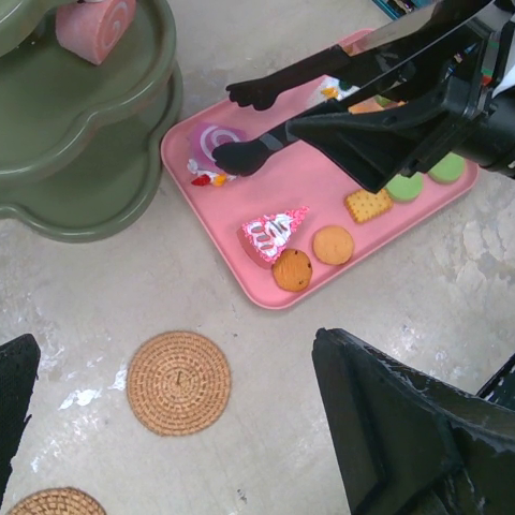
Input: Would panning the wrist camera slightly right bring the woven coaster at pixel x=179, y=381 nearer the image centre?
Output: no
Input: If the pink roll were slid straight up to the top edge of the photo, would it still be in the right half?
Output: no
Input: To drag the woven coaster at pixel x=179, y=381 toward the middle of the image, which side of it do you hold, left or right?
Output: right
